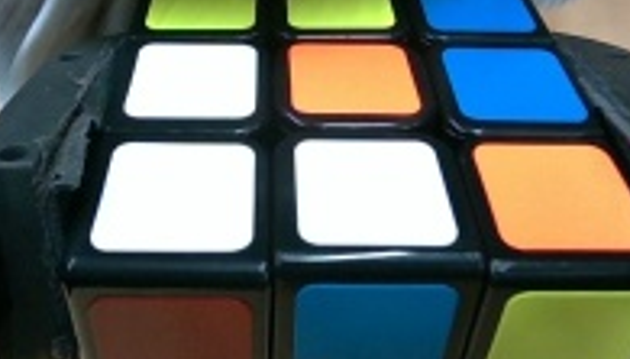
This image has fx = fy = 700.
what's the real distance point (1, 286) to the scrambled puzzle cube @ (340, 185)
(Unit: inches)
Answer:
1.5 in
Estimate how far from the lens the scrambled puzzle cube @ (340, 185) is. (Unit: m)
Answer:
0.073 m
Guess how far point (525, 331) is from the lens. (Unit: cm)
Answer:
7.2 cm
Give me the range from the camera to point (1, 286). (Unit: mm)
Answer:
76 mm
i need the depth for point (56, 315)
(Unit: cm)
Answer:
7.9 cm
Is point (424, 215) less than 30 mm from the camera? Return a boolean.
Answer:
false
